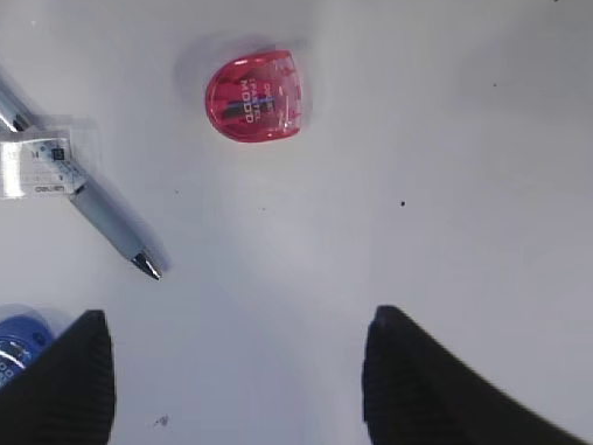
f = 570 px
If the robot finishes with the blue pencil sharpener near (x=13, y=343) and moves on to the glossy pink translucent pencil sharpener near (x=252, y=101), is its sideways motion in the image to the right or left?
right
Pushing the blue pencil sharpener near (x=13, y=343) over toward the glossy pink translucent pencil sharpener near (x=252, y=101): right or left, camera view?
right
